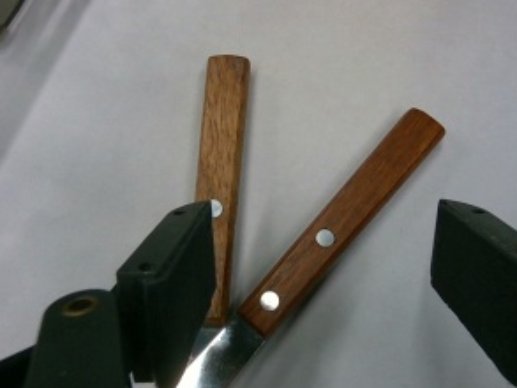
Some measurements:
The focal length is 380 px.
The breadth of the lighter orange-brown wooden handle seen at (412, 138) is about 1.3 cm.
Measured end to end, the lighter orange-brown wooden handle seen at (412, 138) is approximately 9.5 cm.
The range from the camera to the lighter orange-brown wooden handle seen at (412, 138) is 13.7 cm.
